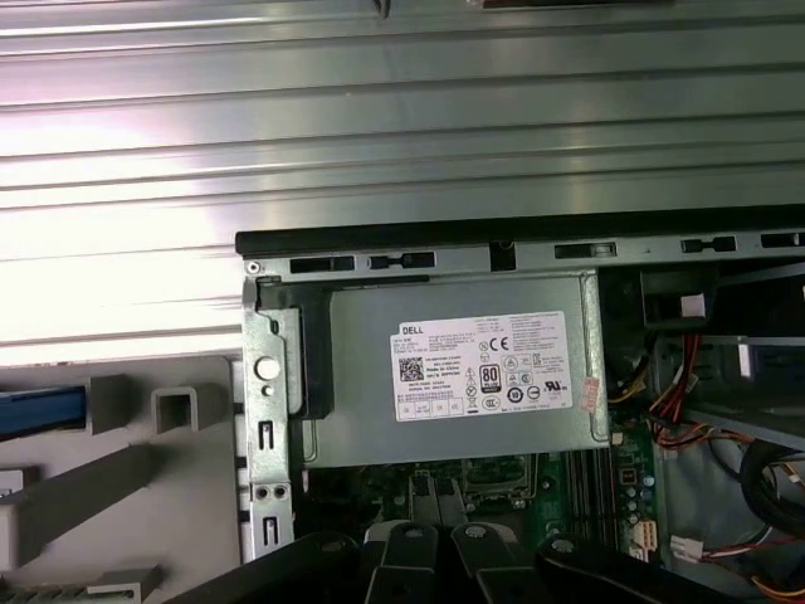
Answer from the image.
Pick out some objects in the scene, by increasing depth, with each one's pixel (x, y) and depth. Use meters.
- blue plastic object: [35, 410]; 0.281 m
- green motherboard: [608, 496]; 0.351 m

